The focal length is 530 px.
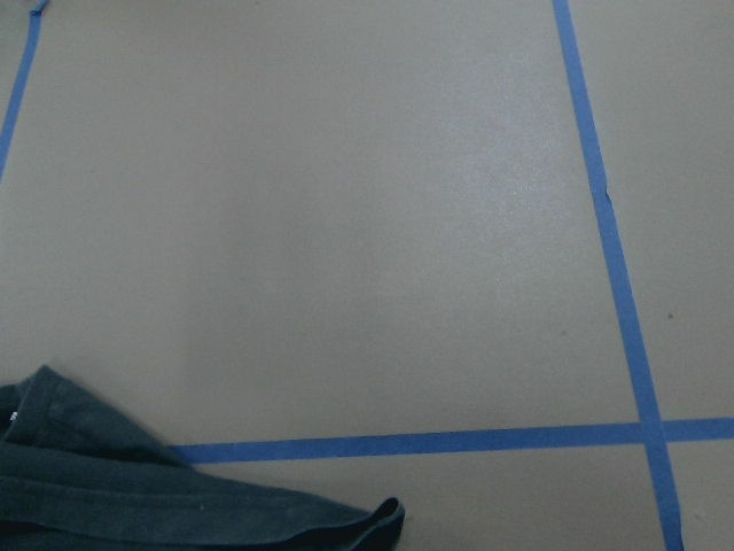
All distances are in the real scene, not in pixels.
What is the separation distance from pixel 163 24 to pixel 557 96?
0.968ft

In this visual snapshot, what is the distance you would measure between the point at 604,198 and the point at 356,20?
0.700 feet

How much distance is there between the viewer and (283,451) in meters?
0.276

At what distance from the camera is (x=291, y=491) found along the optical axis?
0.875 feet

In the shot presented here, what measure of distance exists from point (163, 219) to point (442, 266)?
0.589 ft

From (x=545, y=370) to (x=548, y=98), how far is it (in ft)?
0.566

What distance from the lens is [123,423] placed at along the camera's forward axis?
291 mm

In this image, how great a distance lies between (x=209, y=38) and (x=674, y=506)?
410 millimetres

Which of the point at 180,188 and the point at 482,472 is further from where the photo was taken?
the point at 180,188

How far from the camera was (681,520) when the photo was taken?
241 millimetres

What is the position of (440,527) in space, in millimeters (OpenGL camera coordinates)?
(35, -121, -253)

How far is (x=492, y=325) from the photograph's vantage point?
28.6 centimetres

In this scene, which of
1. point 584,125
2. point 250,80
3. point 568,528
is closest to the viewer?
point 568,528

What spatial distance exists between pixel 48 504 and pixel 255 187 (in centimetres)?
21.1

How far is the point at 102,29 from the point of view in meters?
0.411

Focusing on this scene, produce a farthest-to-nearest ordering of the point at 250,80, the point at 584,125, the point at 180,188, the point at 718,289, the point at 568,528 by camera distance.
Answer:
the point at 250,80
the point at 180,188
the point at 584,125
the point at 718,289
the point at 568,528

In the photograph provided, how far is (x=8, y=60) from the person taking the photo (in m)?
0.412

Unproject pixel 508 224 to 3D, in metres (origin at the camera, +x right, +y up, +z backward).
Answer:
(0.081, 0.028, -0.306)

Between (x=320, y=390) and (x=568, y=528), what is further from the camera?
(x=320, y=390)

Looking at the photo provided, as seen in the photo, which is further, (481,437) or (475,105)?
(475,105)

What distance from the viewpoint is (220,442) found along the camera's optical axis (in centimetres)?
28.2

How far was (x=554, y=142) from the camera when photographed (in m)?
0.321

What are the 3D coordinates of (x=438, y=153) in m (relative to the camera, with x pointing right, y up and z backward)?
(0.044, 0.075, -0.330)
